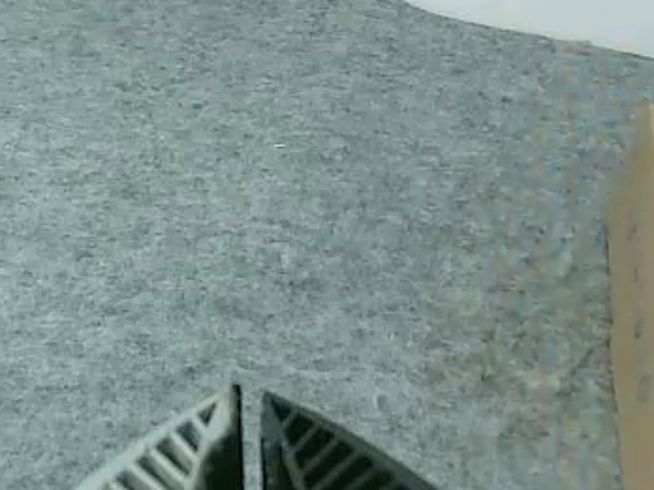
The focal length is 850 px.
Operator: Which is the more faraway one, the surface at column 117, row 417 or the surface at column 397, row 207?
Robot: The surface at column 397, row 207
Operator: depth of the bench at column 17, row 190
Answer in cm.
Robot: 41.8 cm
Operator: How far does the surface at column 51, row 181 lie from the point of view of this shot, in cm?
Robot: 42.4 cm
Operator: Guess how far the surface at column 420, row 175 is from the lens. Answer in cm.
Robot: 44.6 cm
